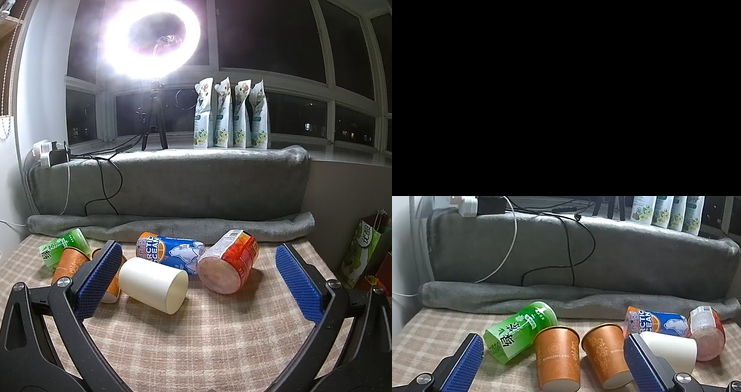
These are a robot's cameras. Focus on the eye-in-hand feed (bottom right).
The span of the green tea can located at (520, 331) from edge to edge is 5.7 centimetres.
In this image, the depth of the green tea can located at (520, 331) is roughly 30.3 centimetres.
